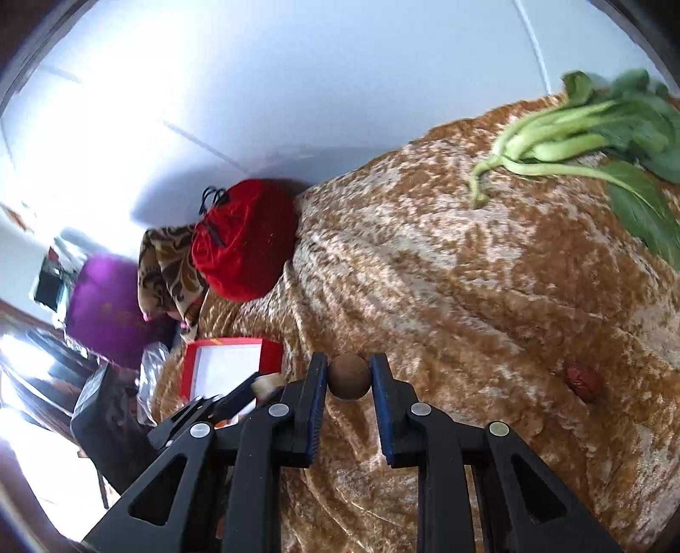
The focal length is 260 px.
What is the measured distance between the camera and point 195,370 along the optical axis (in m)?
0.42

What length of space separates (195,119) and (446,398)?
40.1 centimetres

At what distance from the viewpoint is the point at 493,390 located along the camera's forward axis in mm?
143

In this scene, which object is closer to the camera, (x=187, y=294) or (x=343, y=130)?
(x=343, y=130)

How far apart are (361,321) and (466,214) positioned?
0.13 m

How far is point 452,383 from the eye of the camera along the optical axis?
0.544ft

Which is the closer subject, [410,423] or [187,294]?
[410,423]

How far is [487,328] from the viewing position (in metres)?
0.15

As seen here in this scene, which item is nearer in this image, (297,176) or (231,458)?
(231,458)

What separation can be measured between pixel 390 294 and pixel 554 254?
13.7cm

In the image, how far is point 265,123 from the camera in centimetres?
25.4

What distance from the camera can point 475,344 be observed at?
5.87 inches

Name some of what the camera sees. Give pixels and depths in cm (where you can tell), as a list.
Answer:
- red date (585, 380)
- brown longan (349, 377): 10.9 cm

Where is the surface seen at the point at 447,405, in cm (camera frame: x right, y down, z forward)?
(7.2, 8.1, 16.3)

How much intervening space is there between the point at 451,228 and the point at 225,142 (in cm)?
30.2

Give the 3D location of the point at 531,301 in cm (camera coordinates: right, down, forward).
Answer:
(11.8, 0.7, 13.6)

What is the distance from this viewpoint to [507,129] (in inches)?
6.17

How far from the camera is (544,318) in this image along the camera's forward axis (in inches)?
5.09
